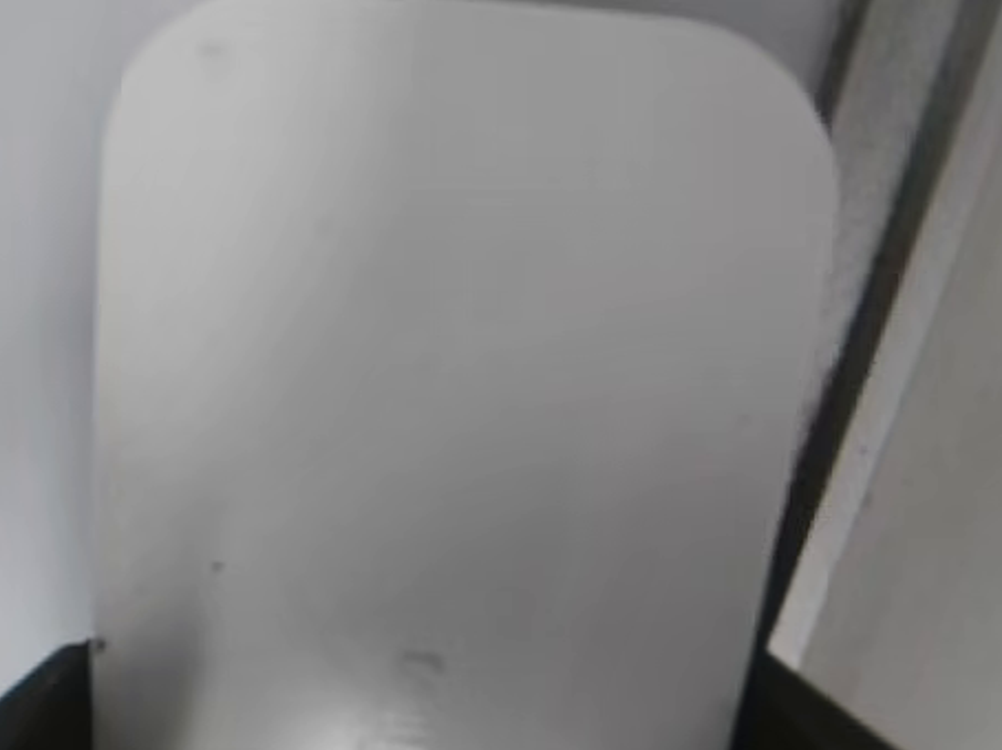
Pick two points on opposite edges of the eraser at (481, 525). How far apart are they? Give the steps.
Actual size ≈ 6.0 cm
Opposite edges: (99, 523), (776, 528)
Apparent size = √((776 - 99)² + (528 - 523)²) = 677 px
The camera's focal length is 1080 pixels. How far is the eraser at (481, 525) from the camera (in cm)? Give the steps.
Distance from the camera = focal length · actual size / apparent size = 1080 · 6.0 / 677 = 9.6 cm
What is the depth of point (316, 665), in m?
0.099
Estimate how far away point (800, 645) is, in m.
0.150
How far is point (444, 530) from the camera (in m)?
0.096
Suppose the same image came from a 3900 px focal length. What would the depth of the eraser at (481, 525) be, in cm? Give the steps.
Distance from the camera = focal length · actual size / apparent size = 3900 · 6.0 / 677 = 34.6 cm
